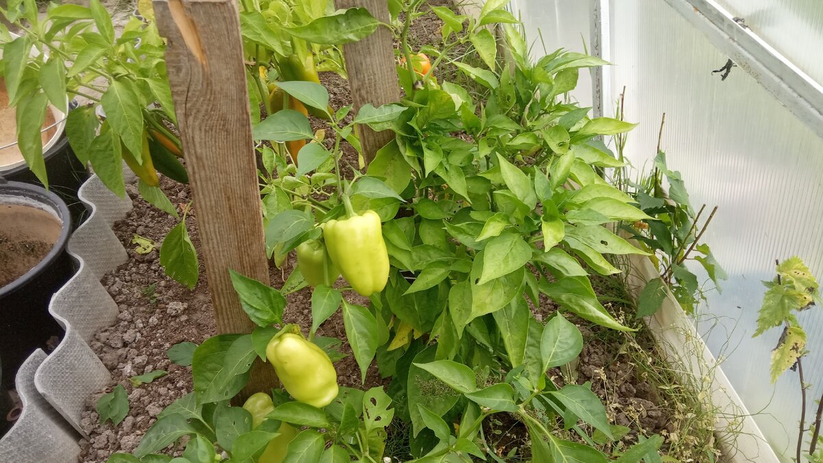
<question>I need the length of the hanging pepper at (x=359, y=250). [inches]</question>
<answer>I'd put the hanging pepper at (x=359, y=250) at 4.1 inches.</answer>
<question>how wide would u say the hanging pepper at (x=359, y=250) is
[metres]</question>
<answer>I'd say 0.058 metres.</answer>
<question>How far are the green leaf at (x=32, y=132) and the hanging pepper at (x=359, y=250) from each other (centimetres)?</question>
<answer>The distance is about 41.2 centimetres.</answer>
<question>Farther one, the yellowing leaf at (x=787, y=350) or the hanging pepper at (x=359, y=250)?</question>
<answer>The yellowing leaf is further.</answer>
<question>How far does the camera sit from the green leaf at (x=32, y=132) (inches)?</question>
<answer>Roughly 38.7 inches from the viewpoint.</answer>
